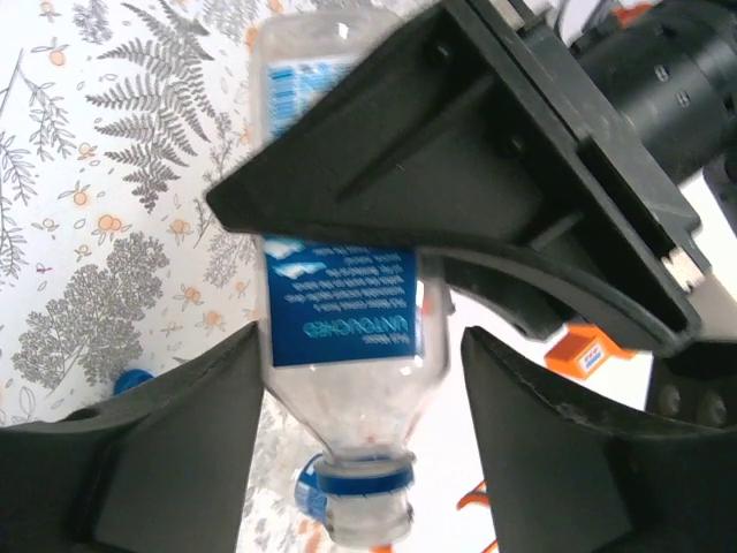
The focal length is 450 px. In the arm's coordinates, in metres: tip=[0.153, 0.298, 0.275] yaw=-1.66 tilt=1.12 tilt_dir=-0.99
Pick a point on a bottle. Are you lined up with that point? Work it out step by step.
Bottle: pixel (354, 333)
Spot straight below the gripper: (13, 242)
Gap right in the picture ~ -0.026 m (as if seen from straight overhead; perspective puts the point's pixel right of the landing spot)
Gap up in the picture ~ 0.013 m (as if seen from straight overhead; perspective puts the point's pixel below the landing spot)
Picture right, in the arm's axes = (cos(yaw), sin(yaw)) = (cos(-1.66), sin(-1.66)) = (-0.089, -0.996)
Picture up, in the arm's axes = (-sin(yaw), cos(yaw)) = (0.996, -0.089)
Move = gap right * picture right + gap up * picture up = -0.026 * (-0.089, -0.996) + 0.013 * (0.996, -0.089) = (0.015, 0.025) m
New position = tip + move = (0.153, 0.298) + (0.015, 0.025) = (0.168, 0.323) m
Length of the move = sqrt(0.015**2 + 0.025**2) = 0.029 m
Lined up (within 0.02 m)? 0.029 >= 0.02, so no
